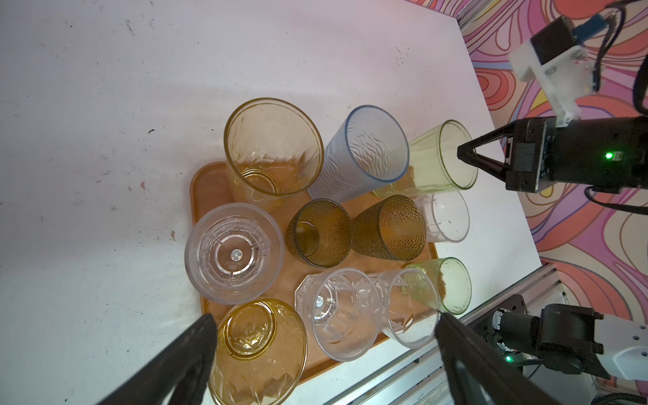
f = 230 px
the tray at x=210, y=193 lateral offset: left: 14.3 centimetres
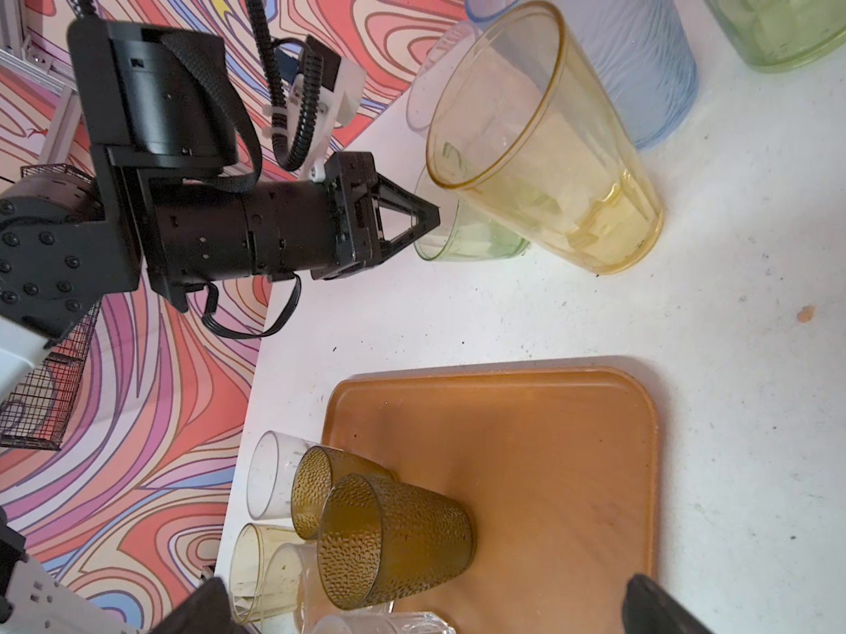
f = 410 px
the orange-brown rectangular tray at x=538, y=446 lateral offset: right: 8.6 centimetres
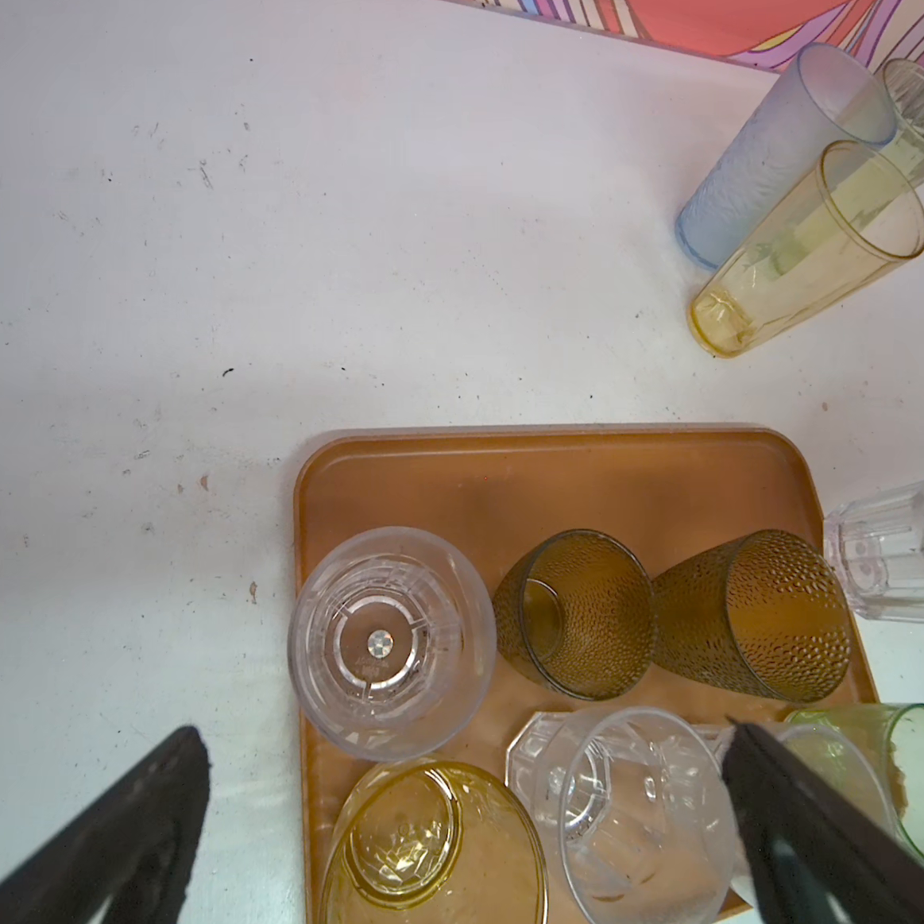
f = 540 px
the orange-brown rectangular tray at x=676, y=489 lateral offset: right: 15.5 centimetres
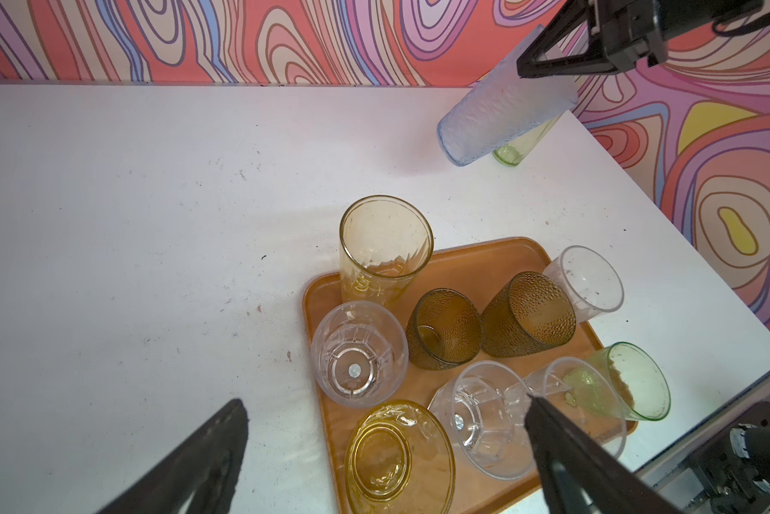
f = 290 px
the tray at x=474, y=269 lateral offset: right: 13.5 centimetres
